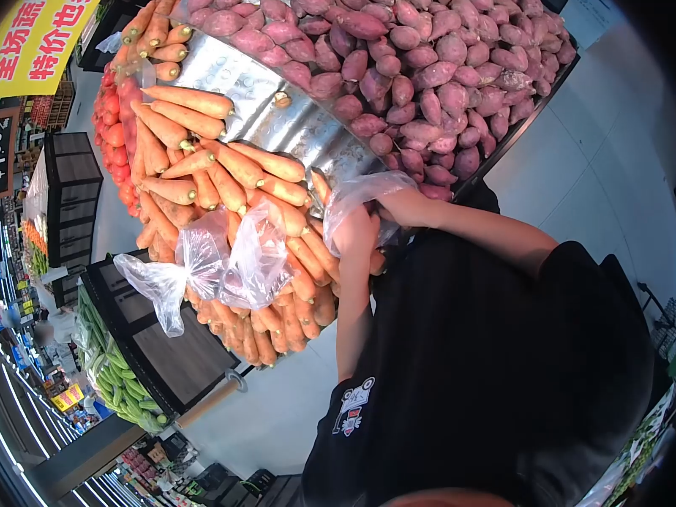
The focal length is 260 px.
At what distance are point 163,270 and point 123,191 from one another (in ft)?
1.912

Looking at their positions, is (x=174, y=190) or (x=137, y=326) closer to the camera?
(x=174, y=190)

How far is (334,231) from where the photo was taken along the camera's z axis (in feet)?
1.606

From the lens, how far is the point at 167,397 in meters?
1.365

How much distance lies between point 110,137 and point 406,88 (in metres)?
0.741

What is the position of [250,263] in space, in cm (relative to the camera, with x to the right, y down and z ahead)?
(-13.7, 1.6, 39.2)

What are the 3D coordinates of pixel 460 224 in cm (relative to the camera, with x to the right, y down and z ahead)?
(20.2, -4.9, 39.2)

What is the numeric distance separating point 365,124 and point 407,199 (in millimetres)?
164

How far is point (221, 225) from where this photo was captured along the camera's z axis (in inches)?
18.49

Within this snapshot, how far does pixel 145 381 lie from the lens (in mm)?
1319

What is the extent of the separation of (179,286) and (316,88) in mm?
459

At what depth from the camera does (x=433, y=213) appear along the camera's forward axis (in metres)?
0.419

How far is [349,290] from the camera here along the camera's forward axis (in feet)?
1.560

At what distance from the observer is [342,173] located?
1.859 feet

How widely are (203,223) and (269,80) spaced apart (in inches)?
12.34

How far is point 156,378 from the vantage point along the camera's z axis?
137.6 centimetres

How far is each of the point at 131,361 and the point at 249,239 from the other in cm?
183.3

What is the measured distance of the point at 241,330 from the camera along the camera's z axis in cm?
69.6

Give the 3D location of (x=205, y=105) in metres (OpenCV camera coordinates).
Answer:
(-0.248, -0.292, 0.395)
